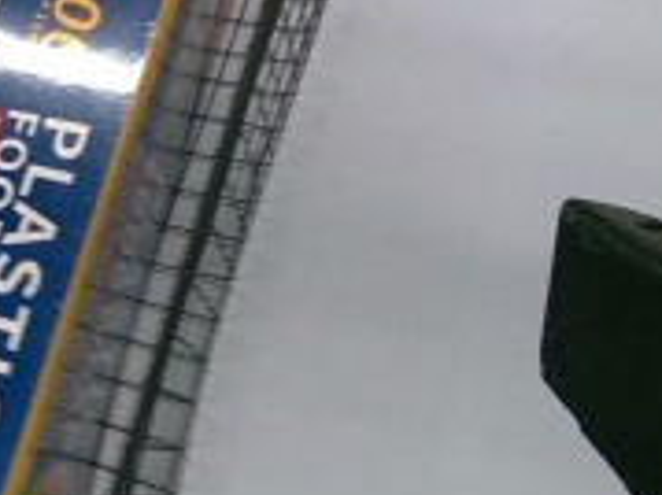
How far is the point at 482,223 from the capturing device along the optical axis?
0.26m

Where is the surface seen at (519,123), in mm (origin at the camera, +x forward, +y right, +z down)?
(264, 58, -39)

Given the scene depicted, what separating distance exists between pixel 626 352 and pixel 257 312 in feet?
0.56

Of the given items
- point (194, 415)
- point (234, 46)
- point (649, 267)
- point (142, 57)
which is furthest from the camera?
point (234, 46)

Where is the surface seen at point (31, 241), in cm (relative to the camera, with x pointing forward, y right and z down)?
(20.3, -7.9, -0.1)

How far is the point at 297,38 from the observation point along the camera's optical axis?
276 mm

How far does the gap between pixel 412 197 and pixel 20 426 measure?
0.447 ft

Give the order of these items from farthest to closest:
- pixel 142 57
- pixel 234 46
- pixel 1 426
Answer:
1. pixel 234 46
2. pixel 142 57
3. pixel 1 426

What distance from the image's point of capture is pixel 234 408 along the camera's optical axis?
0.25 m

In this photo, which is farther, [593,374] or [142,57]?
[142,57]

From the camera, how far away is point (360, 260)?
0.26 meters

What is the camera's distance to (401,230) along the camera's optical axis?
258 millimetres

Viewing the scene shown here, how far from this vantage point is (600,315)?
0.10 metres

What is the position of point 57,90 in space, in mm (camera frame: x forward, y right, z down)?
(214, -76, -44)

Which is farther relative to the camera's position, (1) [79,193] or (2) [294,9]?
(2) [294,9]

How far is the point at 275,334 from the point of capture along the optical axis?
0.827 feet

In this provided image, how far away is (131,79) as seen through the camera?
21.4cm

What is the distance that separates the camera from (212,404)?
248mm

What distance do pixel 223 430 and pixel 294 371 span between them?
0.03m

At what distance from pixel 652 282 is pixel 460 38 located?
7.86 inches

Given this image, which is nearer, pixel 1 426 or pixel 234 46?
pixel 1 426

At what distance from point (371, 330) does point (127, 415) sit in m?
0.08
